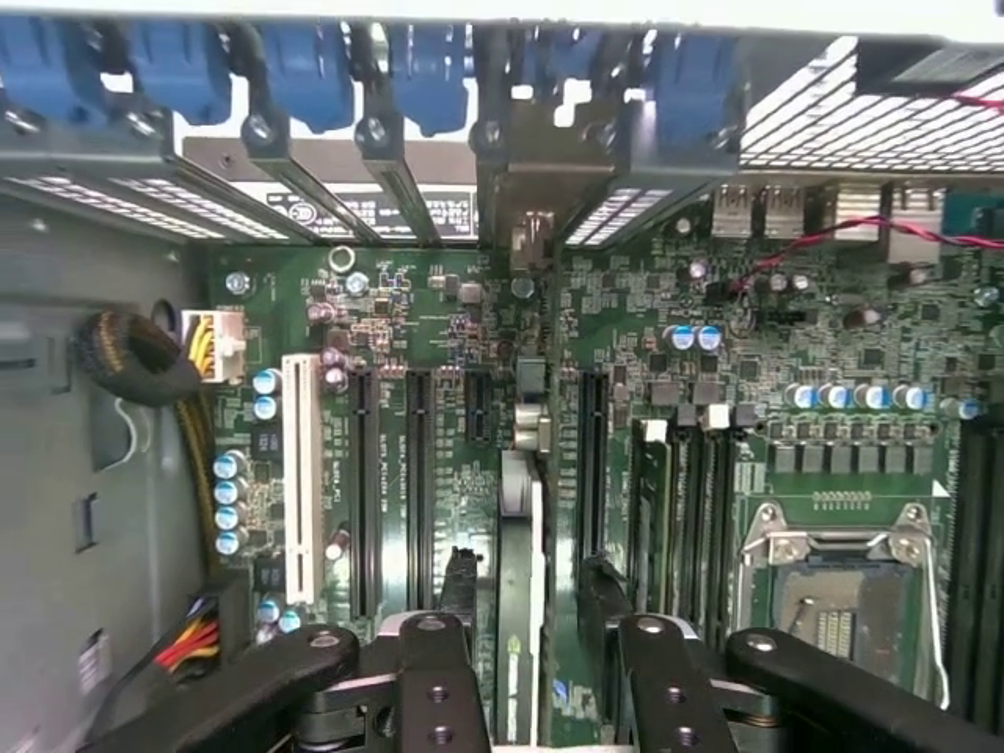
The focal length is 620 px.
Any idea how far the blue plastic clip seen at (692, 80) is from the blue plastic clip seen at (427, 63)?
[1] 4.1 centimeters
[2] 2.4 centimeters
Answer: 1
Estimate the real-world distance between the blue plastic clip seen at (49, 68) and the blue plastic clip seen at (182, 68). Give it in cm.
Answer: 2.1 centimeters
